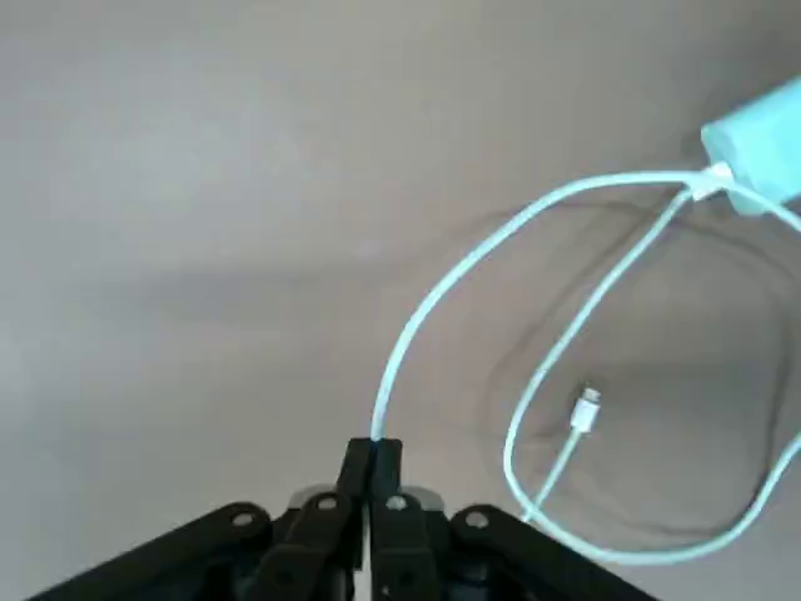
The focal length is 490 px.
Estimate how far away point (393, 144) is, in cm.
24.6
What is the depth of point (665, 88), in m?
0.216
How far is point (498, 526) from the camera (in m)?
0.099
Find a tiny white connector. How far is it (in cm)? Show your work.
Position in the image: (585, 412)
Endpoints: (577, 431), (594, 389)
Span in the image = √((594 - 577)² + (431 - 389)²) = 45 px
Physical span ≈ 2.5 cm
Depth = focal length · physical span / span in the image = 490 · 2.5 / 45 = 27.2 cm
